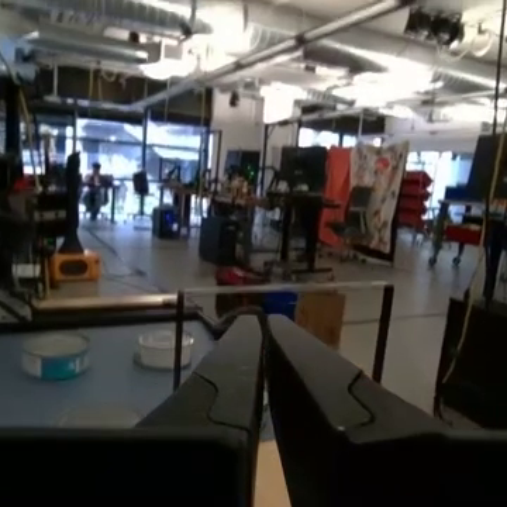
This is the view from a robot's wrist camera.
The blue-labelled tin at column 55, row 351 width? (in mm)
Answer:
81 millimetres
